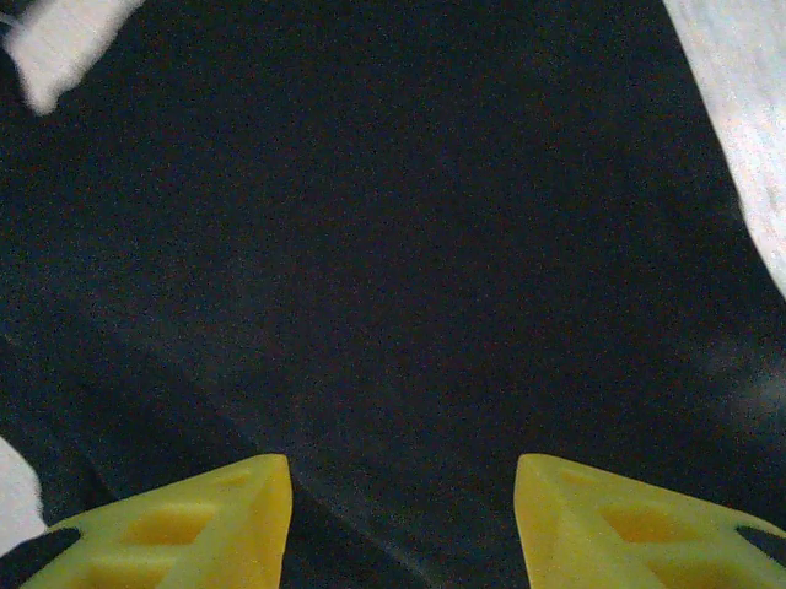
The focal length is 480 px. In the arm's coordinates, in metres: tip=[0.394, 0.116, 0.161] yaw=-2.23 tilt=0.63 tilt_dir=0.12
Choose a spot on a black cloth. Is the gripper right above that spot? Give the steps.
Black cloth: at (399, 248)
Going straight down, the gripper lands at: (546, 364)
Error right in the image ≈ -0.076 m
Error up in the image ≈ 0.057 m
Image right, in the arm's axes = (cos(yaw), sin(yaw)) = (cos(-2.23), sin(-2.23)) = (-0.612, -0.790)
Image up, in the arm's axes = (-sin(yaw), cos(yaw)) = (0.790, -0.612)
Move = error right × image right + error up × image up = -0.076 × (-0.612, -0.790) + 0.057 × (0.790, -0.612) = (0.092, 0.025) m
Target = tip + move = (0.394, 0.116) + (0.092, 0.025) = (0.486, 0.141) m
Length of the move = √(0.092² + 0.025²) = 0.095 m
Lined up (within 0.02 m)? 0.095 ≥ 0.02, so no
